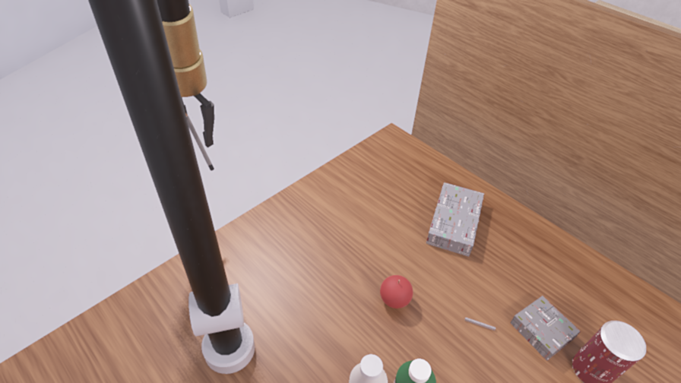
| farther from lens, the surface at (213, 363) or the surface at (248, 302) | the surface at (248, 302) |
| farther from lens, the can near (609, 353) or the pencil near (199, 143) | the pencil |
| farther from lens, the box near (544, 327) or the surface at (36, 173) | the surface at (36, 173) |
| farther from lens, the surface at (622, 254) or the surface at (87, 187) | the surface at (87, 187) |
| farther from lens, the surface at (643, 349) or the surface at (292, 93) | the surface at (292, 93) |
